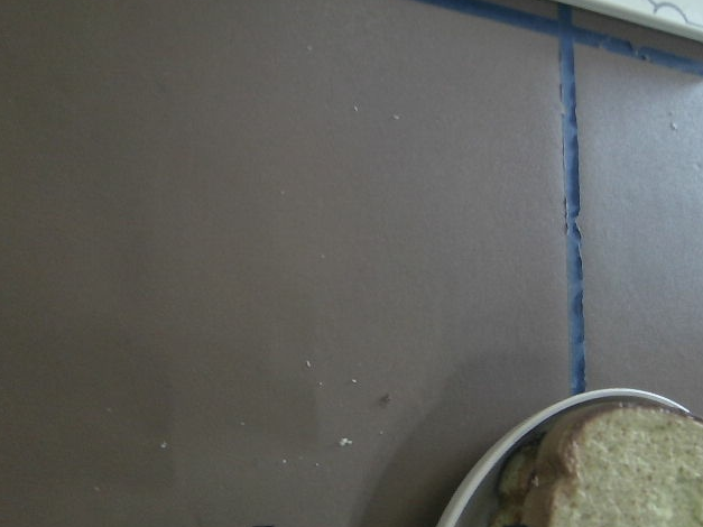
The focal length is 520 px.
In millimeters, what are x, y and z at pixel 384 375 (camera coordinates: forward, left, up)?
(221, -14, -47)

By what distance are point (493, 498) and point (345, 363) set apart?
3.30 inches

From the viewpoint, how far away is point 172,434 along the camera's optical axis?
18.9 cm

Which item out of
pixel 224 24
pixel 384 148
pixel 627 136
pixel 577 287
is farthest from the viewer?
pixel 627 136

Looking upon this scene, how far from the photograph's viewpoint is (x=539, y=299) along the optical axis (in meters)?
0.255

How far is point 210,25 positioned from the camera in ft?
0.681

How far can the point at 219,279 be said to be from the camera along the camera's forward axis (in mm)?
200

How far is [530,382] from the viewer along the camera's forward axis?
24.9cm

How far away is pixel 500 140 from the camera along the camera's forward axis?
10.05 inches

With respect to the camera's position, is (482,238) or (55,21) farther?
(482,238)

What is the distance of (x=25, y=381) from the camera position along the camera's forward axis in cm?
17.3

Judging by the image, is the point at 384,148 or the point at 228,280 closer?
the point at 228,280

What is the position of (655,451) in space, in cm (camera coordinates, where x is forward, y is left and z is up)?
(19.8, -11.6, -7.2)

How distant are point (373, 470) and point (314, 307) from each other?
0.072 m

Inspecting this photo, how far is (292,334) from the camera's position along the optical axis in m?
0.208

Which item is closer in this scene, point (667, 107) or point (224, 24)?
point (224, 24)

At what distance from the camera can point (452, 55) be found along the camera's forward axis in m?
0.249

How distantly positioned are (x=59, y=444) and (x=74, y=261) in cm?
6.2

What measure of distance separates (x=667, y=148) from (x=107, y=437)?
31.8cm

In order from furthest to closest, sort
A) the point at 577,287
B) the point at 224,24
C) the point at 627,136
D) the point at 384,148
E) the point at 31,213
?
the point at 627,136
the point at 577,287
the point at 384,148
the point at 224,24
the point at 31,213

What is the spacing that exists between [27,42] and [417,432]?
0.694ft

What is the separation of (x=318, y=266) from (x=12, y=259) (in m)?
0.108

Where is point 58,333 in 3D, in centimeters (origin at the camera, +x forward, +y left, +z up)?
(17.8, 10.0, -2.4)
